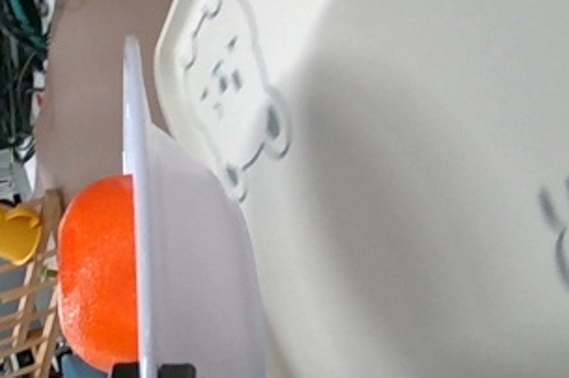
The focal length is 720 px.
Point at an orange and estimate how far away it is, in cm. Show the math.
Pixel: (97, 269)
Edge pixels: (93, 182), (100, 370)
Span in pixels = sqrt((100 - 93)**2 + (370 - 182)**2) = 188 px
Actual span ~ 5.9 cm
Depth = focal length * actual span / span in pixels = 720 * 5.9 / 188 = 22.6 cm
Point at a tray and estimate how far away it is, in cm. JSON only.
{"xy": [495, 25], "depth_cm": 21.1}
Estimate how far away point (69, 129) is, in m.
0.835
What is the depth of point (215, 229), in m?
0.201
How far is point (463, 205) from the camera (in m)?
0.241
